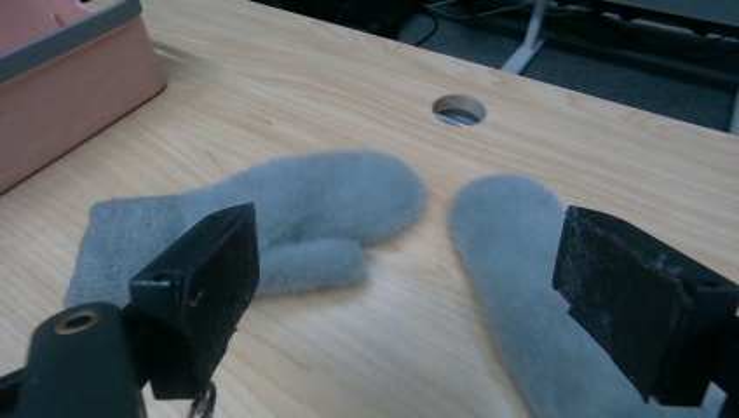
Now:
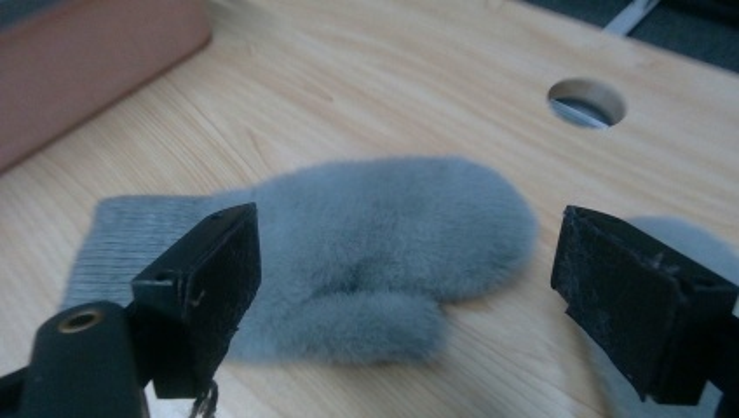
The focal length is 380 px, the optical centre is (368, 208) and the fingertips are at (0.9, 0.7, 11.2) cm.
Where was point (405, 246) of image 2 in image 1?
[332, 207]
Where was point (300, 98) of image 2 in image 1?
[246, 124]
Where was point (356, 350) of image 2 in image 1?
[303, 278]
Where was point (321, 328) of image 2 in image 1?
[277, 265]
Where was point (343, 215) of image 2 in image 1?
[286, 190]
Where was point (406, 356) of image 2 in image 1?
[341, 280]
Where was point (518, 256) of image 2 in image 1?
[411, 207]
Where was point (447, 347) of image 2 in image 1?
[368, 273]
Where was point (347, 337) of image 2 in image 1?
[296, 269]
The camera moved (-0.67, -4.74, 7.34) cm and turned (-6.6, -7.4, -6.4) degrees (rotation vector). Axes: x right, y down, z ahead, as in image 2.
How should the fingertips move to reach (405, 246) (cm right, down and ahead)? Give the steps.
Match in image 1: (332, 207)
Lens distortion: small
Corrected for the turn = (332, 207) rotated by (6.6, 7.4, 6.4) degrees = (384, 162)
Disparity in y = 162 - 246 = -84 px
Pixels from centre = 162 - 208 = -46 px
Depth = (focal length × move down - pixels from centre × move ahead) / disparity = (380 × (-4.74) - (-46) × 7.34) / (-84) = (-1801.2 - (-337.64)) / (-84) = -1463.56 / (-84) = 17.4 cm
Right of the camera = (x - centre x) × depth / focal length = (405 - 368) × 17.4 / 380 = 1.7 cm
Down from the camera = (y - centre y) × depth / focal length = (246 - 208) × 17.4 / 380 = 1.7 cm
From the fingertips = (right, down, depth) - fingertips = (1.7, 1.7, 17.4) - (0.9, 0.7, 11.2) = (0.8, 1.0, 6.2) cm
If I closed now, would that point be between the fingertips? no
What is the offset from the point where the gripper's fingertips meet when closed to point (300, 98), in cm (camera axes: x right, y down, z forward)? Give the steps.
Match in image 1: (246, 124)
Lens distortion: small
Corrected for the turn = (246, 124) rotated by (6.6, 7.4, 6.4) degrees = (307, 70)
Disparity in y = 70 - 98 = -28 px
Pixels from centre = 70 - 208 = -138 px
Depth = (focal length × move down - pixels from centre × move ahead) / disparity = (380 × (-4.74) - (-138) × 7.34) / (-28) = (-1801.2 - (-1012.92)) / (-28) = -788.28 / (-28) = 28.2 cm
Right of the camera = (x - centre x) × depth / focal length = (300 - 368) × 28.2 / 380 = -5.0 cm
Down from the camera = (y - centre y) × depth / focal length = (98 - 208) × 28.2 / 380 = -8.2 cm
From the fingertips = (right, down, depth) - fingertips = (-5.0, -8.2, 28.2) - (0.9, 0.7, 11.2) = (-5.9, -8.9, 17.0) cm
If I closed now, would that point be between the fingertips? no
